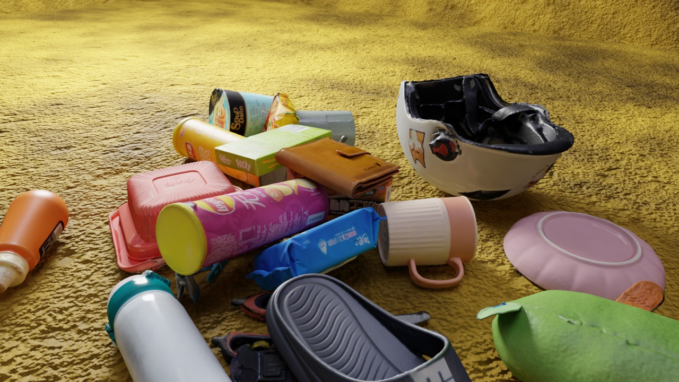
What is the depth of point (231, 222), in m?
0.520
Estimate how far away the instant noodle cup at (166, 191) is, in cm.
63.2
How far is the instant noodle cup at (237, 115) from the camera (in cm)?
92.5
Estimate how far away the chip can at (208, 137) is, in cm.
80.1
